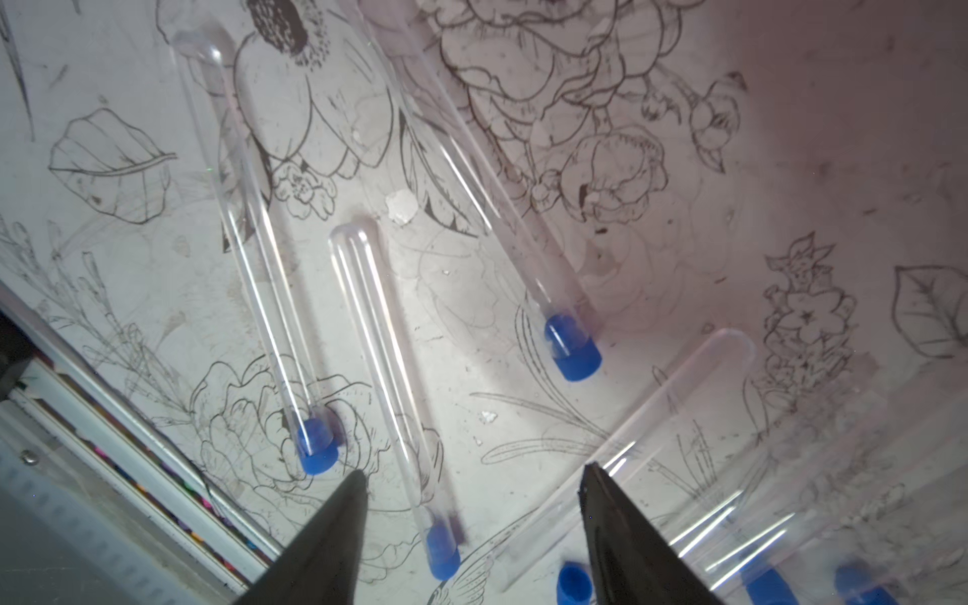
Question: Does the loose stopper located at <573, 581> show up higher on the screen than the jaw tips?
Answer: nope

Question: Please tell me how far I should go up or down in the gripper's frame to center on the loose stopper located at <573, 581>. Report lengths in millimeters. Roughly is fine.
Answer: down: 99 millimeters

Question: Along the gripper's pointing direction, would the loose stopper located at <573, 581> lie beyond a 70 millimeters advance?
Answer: nope

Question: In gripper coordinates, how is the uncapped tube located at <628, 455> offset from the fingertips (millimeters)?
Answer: right: 63 millimeters, down: 30 millimeters, forward: 37 millimeters

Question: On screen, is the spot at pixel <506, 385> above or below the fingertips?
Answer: above

